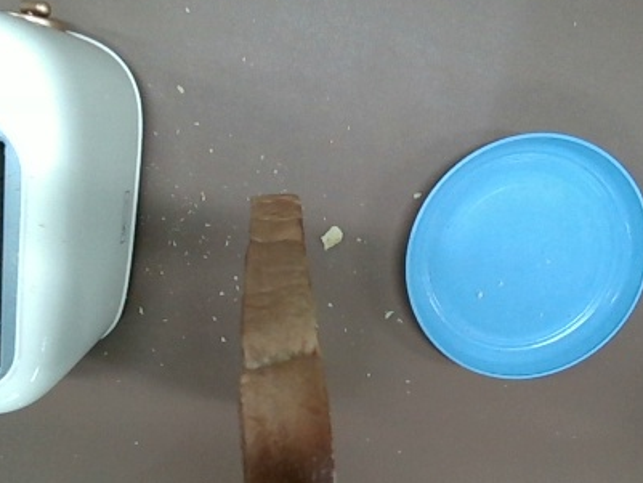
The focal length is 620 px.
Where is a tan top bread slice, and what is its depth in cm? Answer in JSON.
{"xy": [286, 413], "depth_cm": 13.1}
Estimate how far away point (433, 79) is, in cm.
46.7
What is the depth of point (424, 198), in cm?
49.4
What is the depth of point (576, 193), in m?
0.492
